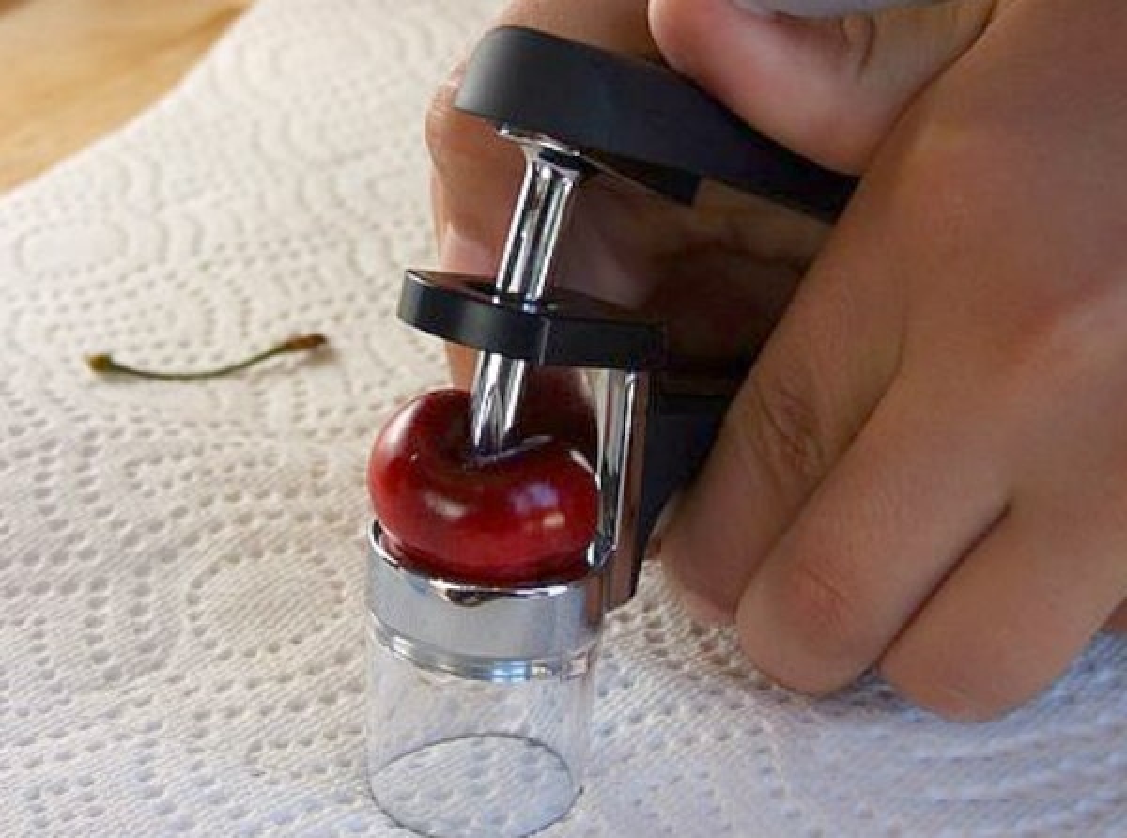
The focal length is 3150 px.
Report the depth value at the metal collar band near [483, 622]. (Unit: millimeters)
361 mm
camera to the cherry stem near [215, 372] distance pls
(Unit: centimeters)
48.2 cm
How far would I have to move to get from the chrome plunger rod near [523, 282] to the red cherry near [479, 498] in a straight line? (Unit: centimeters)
2.5 cm
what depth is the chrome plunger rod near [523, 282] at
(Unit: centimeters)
35.9 cm
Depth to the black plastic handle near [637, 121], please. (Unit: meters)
0.357 m
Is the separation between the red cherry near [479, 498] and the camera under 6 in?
no
